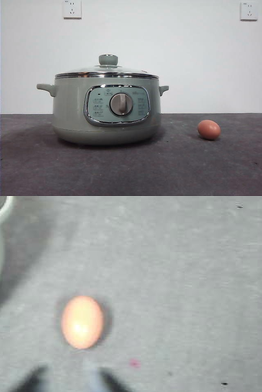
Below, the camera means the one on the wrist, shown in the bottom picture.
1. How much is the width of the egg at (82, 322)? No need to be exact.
The span of the egg at (82, 322) from edge to edge is 4 cm.
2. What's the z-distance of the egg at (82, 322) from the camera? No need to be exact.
The egg at (82, 322) appears at a camera distance of 42 cm.
